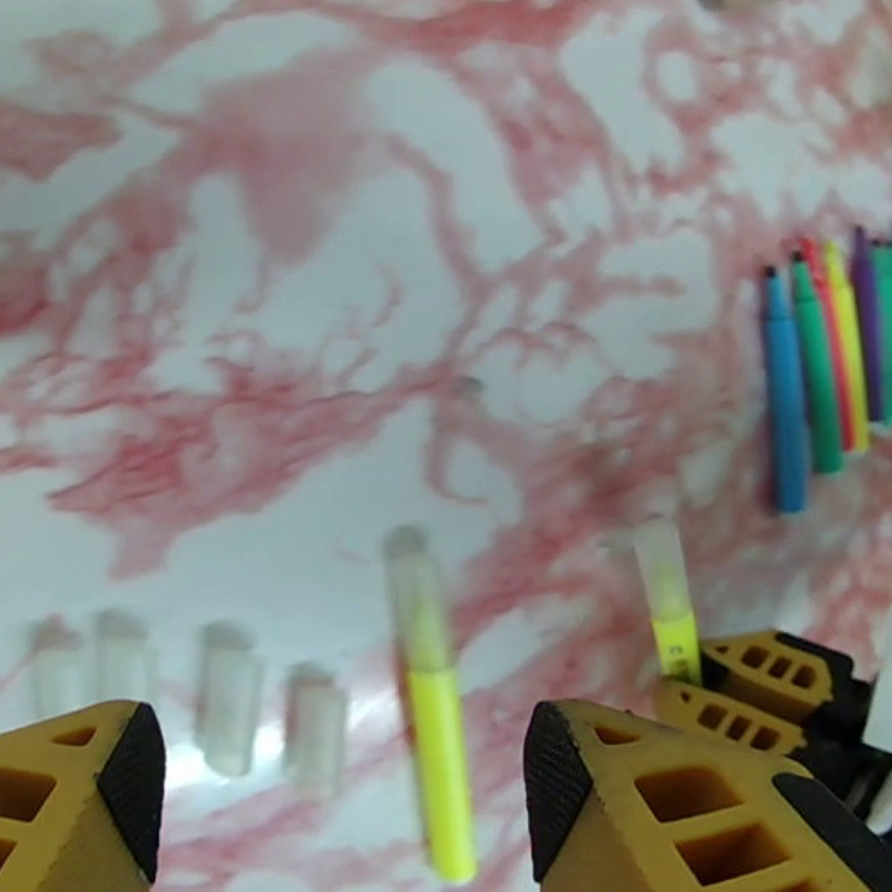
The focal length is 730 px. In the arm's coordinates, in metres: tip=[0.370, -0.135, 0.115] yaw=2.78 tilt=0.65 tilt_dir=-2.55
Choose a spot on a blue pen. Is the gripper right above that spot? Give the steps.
Blue pen: at (780, 330)
Where the gripper would land: (191, 575)
Error right in the image ≈ 0.263 m
Error up in the image ≈ 0.080 m
Image right, in the arm's axes = (cos(yaw), sin(yaw)) = (cos(2.78), sin(2.78)) = (-0.935, 0.354)
Image up, in the arm's axes = (-sin(yaw), cos(yaw)) = (-0.354, -0.935)
Move = error right * image right + error up * image up = 0.263 * (-0.935, 0.354) + 0.080 * (-0.354, -0.935) = (-0.274, 0.018) m
Goal = tip + move = (0.370, -0.135) + (-0.274, 0.018) = (0.096, -0.117) m
Length of the move = sqrt((-0.274)^2 + 0.018^2) = 0.275 m
Lined up (within 0.02 m)? 0.275 >= 0.02, so no
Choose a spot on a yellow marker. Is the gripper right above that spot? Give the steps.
Yellow marker: at (846, 316)
Where the gripper would land: (191, 575)
Error right in the image ≈ 0.337 m
Error up in the image ≈ 0.092 m
Image right, in the arm's axes = (cos(yaw), sin(yaw)) = (cos(2.78), sin(2.78)) = (-0.935, 0.354)
Image up, in the arm's axes = (-sin(yaw), cos(yaw)) = (-0.354, -0.935)
Move = error right * image right + error up * image up = 0.337 * (-0.935, 0.354) + 0.092 * (-0.354, -0.935) = (-0.348, 0.033) m
Goal = tip + move = (0.370, -0.135) + (-0.348, 0.033) = (0.022, -0.102) m
Length of the move = sqrt((-0.348)^2 + 0.033^2) = 0.350 m
Lined up (within 0.02 m)? 0.350 >= 0.02, so no
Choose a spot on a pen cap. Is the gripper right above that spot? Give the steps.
Pen cap: at (414, 576)
Where the gripper would land: (191, 575)
Error right in the image ≈ 0.069 m
Error up in the image ≈ -0.006 m
Image right, in the arm's axes = (cos(yaw), sin(yaw)) = (cos(2.78), sin(2.78)) = (-0.935, 0.354)
Image up, in the arm's axes = (-sin(yaw), cos(yaw)) = (-0.354, -0.935)
Move = error right * image right + error up * image up = 0.069 * (-0.935, 0.354) + (-0.006) * (-0.354, -0.935) = (-0.062, 0.030) m
Goal = tip + move = (0.370, -0.135) + (-0.062, 0.030) = (0.308, -0.105) m
Length of the move = sqrt((-0.062)^2 + 0.030^2) = 0.069 m
Lined up (within 0.02 m)? 0.069 >= 0.02, so no
